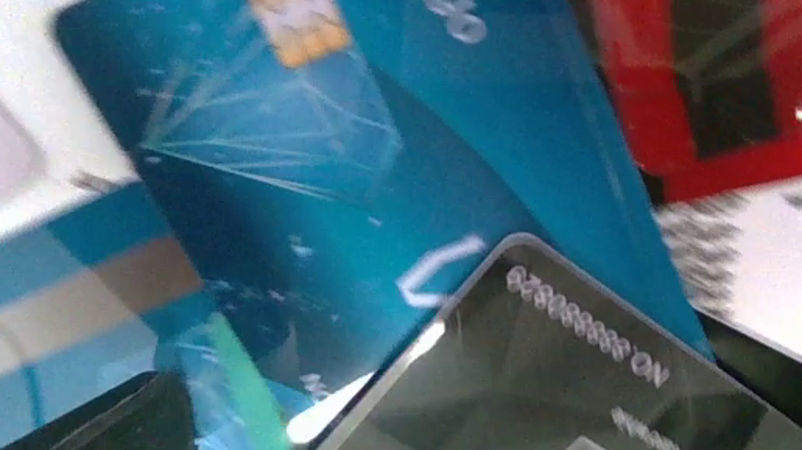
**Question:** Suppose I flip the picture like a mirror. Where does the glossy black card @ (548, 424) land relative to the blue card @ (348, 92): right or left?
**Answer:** left

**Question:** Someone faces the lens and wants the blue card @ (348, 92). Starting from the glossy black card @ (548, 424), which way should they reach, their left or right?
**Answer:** right

